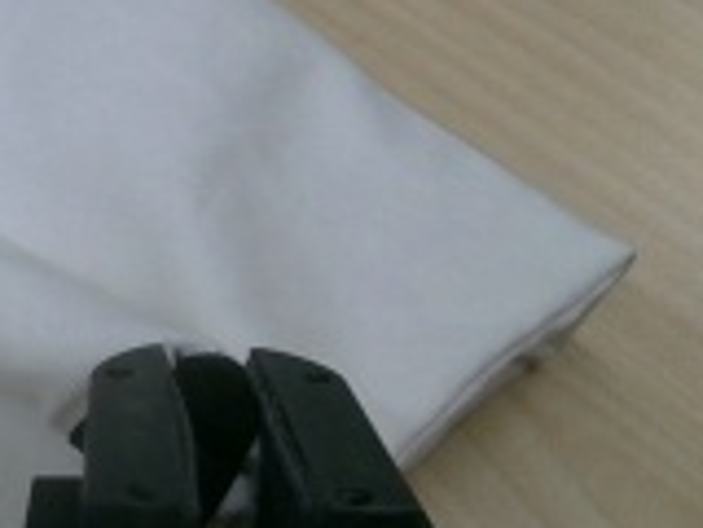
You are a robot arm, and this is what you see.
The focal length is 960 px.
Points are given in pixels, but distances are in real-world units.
Query: How far would I have to move to get from the spot at pixel (489, 402) to the spot at pixel (551, 283) in a straight line? No need to be exact. Answer in a sentence.
Result: From the spot at pixel (489, 402) to the spot at pixel (551, 283) it is 3 cm.
Query: Compare the spot at pixel (318, 411) with the spot at pixel (678, 279): which one is closer to the camera? Answer in a sentence.
Result: In the comparison between the spot at pixel (318, 411) and the spot at pixel (678, 279), the closer to the camera is the spot at pixel (318, 411).
Query: camera to the spot at pixel (551, 283) distance pls
No need to be exact. Answer in a sentence.
Result: The spot at pixel (551, 283) is at a depth of 20 cm.
Query: Compute the depth of the spot at pixel (520, 94) in camera coordinates. No need to be exact. Answer in a sentence.
Result: In camera coordinates, the spot at pixel (520, 94) has a depth of 25 cm.
Query: Which sits further from the lens, the spot at pixel (283, 517) or the spot at pixel (674, 402)? Answer in a sentence.
Result: When the spot at pixel (674, 402) and the spot at pixel (283, 517) are compared by camera distance, the farther is the spot at pixel (674, 402).
Query: I need to know if the spot at pixel (489, 402) is closer than 16 cm to the camera.
Result: no
Query: what's the real distance the spot at pixel (678, 279) to the spot at pixel (318, 411)
No need to be exact. Answer in a sentence.
Result: From the spot at pixel (678, 279) to the spot at pixel (318, 411) it is 15 cm.
